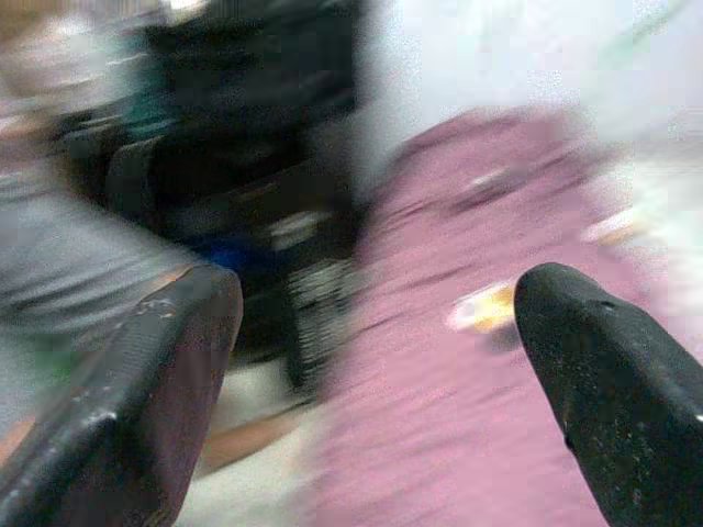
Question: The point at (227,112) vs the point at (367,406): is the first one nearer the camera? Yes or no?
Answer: no

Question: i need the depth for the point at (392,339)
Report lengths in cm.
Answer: 62.9

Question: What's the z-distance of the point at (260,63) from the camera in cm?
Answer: 85.0

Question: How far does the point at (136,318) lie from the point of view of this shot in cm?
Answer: 7.0

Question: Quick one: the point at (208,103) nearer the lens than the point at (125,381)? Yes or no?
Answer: no

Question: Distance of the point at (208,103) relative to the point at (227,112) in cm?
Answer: 4.5

